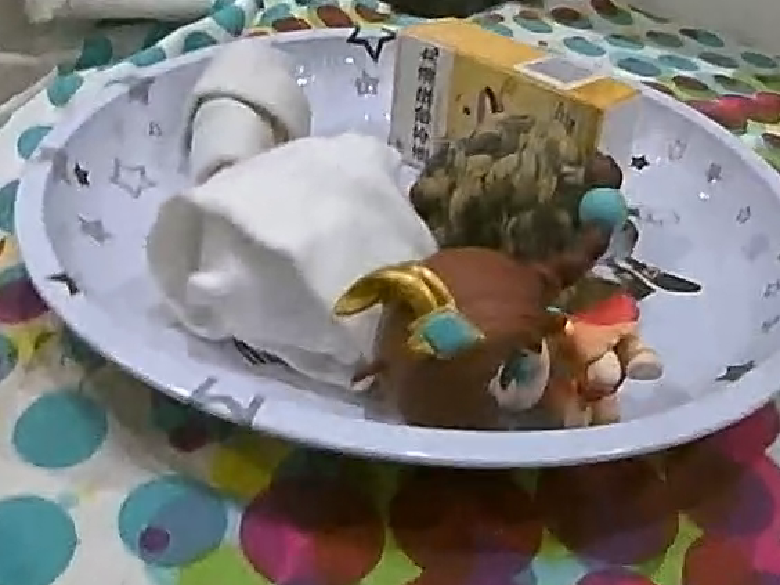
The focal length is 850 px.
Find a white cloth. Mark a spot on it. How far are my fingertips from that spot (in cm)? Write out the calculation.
Where the fingertips would meet: at (282, 559), depth ≈ 13.1 cm
White cloth: at (256, 253), depth ≈ 19.9 cm
Forward = object depth - fingertip depth = 19.9 - 13.1 = 6.8 cm
Right of the fingertips ≈ -0.6 cm
Down from the fingertips ≈ -5.5 cm
Total distance = √(forward² + right² + down²) = √(6.8² + (-0.6)² + (-5.5)²) = 8.8 cm
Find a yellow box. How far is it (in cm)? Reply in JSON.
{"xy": [463, 72], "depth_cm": 27.2}
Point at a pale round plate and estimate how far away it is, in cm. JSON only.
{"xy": [725, 223], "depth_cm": 27.2}
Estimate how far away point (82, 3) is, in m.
0.385
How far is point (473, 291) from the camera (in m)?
0.177
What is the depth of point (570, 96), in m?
0.244
